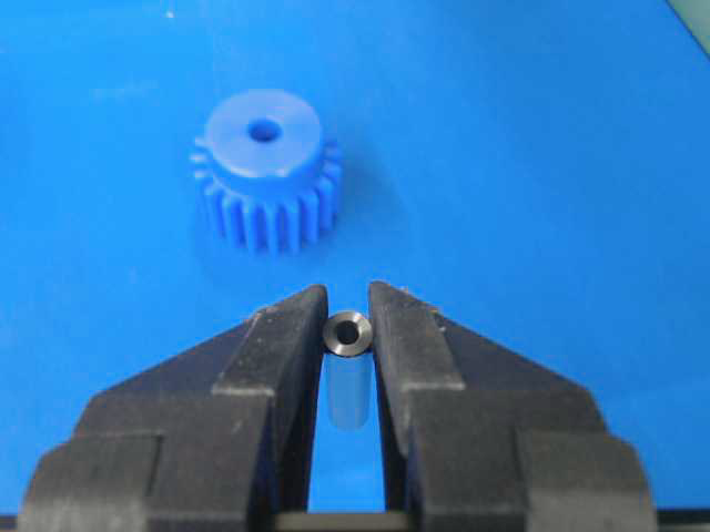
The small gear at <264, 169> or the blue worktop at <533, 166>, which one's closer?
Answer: the small gear
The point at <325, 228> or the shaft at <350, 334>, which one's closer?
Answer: the shaft at <350, 334>
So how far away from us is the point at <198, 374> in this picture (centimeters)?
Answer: 9 cm
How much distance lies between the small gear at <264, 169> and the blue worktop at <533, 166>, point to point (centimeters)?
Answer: 14 cm
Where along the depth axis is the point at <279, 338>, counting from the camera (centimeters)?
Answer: 10 cm
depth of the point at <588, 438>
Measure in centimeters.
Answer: 7 cm
